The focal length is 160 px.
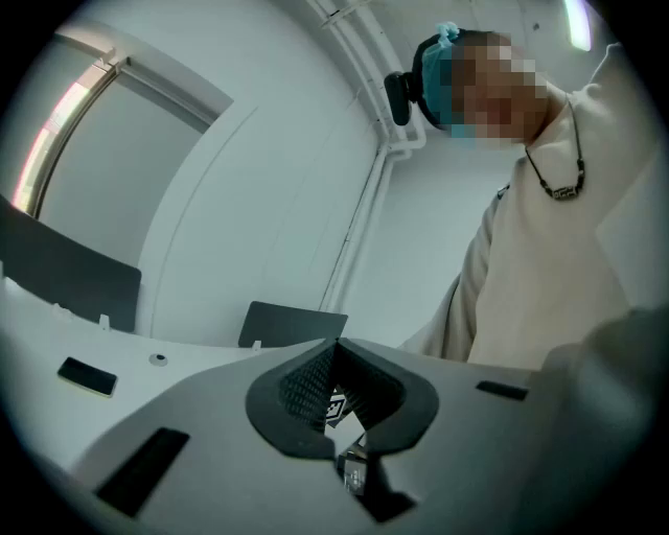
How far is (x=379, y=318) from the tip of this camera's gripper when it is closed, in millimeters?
1135

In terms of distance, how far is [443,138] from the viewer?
1350mm

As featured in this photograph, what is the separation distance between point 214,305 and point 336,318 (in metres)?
0.78

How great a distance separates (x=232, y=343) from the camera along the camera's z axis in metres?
0.69

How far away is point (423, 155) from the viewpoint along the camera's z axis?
1.42 metres

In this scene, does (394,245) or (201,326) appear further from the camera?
(394,245)

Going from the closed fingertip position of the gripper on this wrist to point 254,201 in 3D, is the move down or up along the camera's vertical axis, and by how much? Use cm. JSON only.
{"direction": "up", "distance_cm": 34.9}

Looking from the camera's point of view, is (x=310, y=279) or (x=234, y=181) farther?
(x=310, y=279)

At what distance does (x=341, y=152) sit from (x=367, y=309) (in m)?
1.25

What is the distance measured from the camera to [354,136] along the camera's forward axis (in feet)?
3.74

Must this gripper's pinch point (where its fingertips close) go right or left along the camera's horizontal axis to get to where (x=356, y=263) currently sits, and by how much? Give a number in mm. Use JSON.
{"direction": "right", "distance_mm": 170}

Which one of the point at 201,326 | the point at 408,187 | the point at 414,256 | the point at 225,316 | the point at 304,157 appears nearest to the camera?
the point at 201,326

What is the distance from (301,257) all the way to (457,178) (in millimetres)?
1550

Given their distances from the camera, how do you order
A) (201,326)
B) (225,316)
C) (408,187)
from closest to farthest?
(201,326)
(225,316)
(408,187)

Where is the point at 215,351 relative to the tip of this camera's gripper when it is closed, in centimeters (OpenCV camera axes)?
(-51.3, 32.3, 41.1)

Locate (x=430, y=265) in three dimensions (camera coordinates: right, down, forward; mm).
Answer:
(702, 24, 1070)

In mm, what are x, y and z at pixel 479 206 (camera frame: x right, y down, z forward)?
(1169, -460, 982)

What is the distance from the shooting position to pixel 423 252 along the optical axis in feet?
3.70

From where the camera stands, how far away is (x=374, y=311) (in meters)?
1.17

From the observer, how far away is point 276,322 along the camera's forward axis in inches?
29.40

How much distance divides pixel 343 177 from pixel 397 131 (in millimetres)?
833

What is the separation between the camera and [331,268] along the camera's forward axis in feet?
3.88

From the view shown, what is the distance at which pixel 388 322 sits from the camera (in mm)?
1092

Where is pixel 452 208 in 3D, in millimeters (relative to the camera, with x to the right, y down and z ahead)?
(971, -454, 1105)

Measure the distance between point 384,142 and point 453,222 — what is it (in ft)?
3.50

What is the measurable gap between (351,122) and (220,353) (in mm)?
1783

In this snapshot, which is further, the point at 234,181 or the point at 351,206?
the point at 351,206
